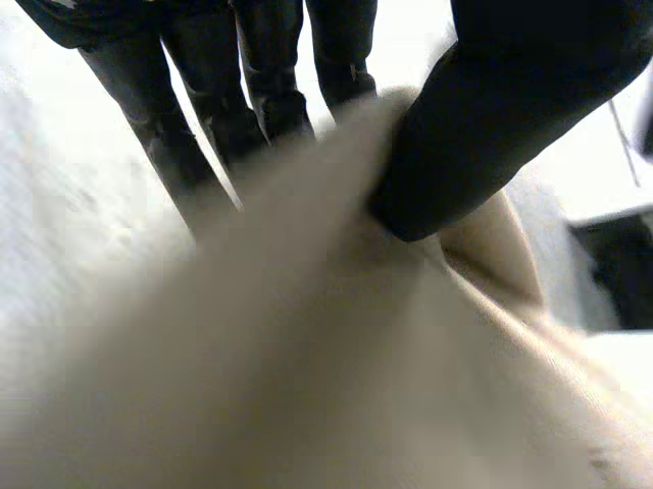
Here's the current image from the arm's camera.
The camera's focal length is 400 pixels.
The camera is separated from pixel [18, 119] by 0.524 m.
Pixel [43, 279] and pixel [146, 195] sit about 0.178 m from each other.
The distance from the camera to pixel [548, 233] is 1.371 m.
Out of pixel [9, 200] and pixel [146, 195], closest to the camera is pixel [9, 200].
